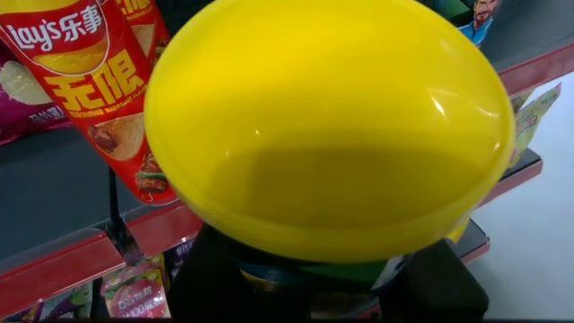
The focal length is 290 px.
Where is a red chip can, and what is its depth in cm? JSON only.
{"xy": [68, 37], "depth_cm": 14.6}
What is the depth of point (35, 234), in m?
0.260
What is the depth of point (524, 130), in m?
0.677
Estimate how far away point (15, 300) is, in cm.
24.6
